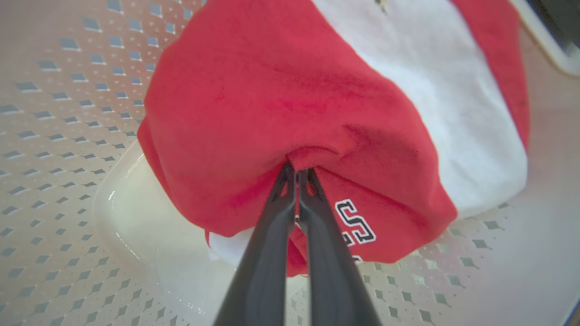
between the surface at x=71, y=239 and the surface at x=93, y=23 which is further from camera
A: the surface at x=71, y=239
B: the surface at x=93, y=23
A
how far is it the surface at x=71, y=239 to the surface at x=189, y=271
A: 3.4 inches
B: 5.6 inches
A
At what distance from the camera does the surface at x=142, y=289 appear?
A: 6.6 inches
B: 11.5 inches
A
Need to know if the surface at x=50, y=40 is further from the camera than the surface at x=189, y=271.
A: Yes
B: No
B
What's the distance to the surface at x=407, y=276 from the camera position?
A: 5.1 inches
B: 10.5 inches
A
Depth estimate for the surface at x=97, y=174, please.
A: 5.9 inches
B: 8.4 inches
A
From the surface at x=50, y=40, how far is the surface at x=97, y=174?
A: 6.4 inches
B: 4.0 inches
B
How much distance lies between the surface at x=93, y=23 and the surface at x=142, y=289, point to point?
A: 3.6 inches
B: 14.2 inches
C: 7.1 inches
C
